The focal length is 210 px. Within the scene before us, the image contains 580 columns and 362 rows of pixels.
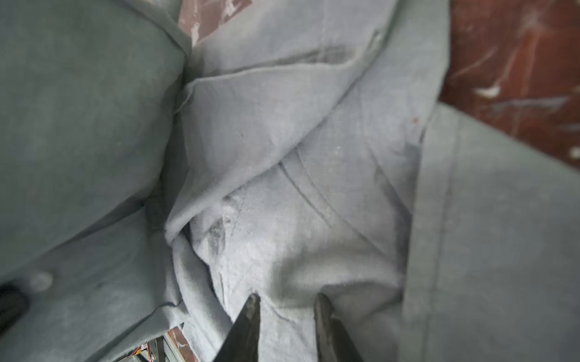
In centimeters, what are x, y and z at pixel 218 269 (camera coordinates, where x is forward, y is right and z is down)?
(12.9, -4.5, 5.3)

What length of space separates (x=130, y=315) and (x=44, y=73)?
0.143 meters

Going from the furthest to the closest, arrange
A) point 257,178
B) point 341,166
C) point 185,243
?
point 185,243
point 257,178
point 341,166

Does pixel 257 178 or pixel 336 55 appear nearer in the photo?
pixel 336 55

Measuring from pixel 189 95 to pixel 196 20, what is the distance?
78 mm

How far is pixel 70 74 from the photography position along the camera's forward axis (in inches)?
3.08

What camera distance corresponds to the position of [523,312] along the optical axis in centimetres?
5.2

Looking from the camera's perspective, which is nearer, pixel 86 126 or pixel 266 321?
pixel 86 126

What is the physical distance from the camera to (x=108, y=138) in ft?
0.312

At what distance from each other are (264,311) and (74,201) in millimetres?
102

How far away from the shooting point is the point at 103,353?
131mm

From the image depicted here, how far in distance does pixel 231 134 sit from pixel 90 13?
6.5 centimetres

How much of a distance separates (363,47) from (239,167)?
0.069m

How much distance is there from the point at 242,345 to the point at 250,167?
2.51 inches

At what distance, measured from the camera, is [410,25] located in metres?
0.062

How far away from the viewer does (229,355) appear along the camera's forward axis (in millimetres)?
60

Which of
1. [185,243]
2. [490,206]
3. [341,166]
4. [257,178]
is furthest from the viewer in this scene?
[185,243]

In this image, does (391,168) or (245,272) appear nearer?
(391,168)

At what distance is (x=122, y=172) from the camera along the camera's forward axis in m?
0.109

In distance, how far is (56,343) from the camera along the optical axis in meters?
0.109

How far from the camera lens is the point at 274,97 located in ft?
0.270

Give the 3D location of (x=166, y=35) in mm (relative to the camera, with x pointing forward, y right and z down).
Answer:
(105, -63, -69)

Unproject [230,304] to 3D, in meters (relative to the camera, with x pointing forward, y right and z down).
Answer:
(0.128, -0.037, 0.072)
